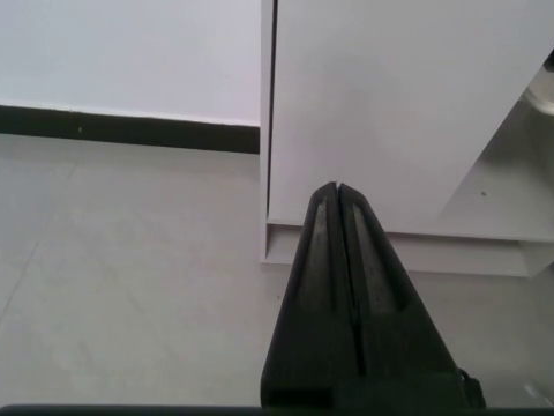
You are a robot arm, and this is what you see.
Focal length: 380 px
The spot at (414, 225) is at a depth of 0.55 m.
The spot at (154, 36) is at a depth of 0.63 m.
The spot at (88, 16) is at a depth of 0.62 m.
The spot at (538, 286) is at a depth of 0.67 m.
